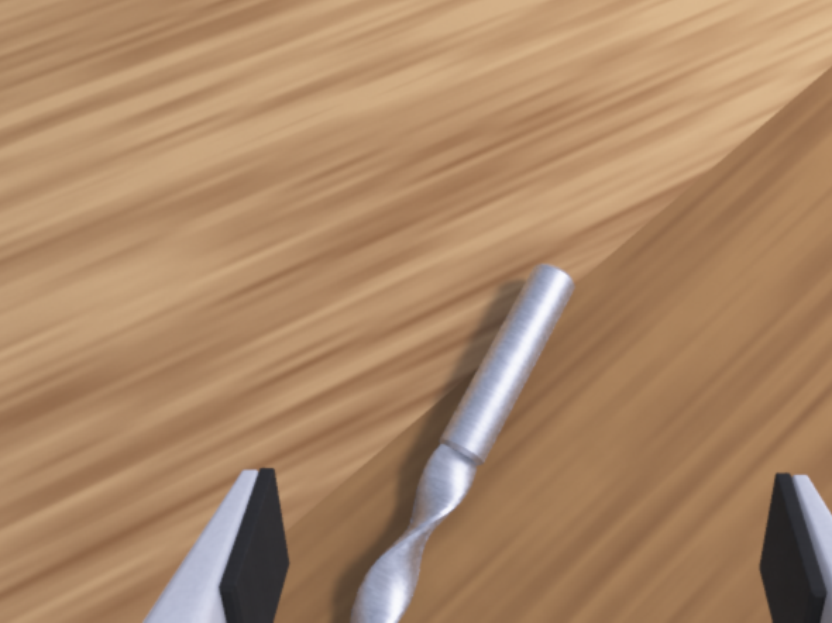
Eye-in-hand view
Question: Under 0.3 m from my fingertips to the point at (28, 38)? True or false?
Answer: True

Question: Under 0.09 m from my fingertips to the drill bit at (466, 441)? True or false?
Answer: True

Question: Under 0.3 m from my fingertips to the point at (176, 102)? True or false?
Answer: True

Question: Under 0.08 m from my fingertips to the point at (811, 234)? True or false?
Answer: False

